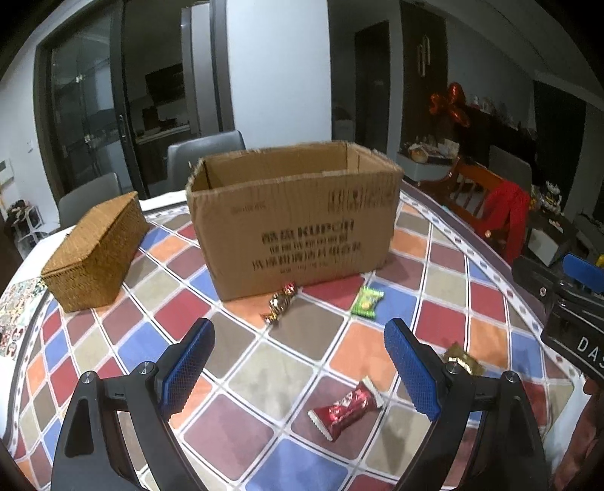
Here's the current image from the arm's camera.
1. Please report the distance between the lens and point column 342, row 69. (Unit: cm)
about 270.2 cm
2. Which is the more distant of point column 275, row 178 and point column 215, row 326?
point column 275, row 178
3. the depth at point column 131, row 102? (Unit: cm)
about 224.4 cm
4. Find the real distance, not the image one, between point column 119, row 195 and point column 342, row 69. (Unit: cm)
about 363.7 cm
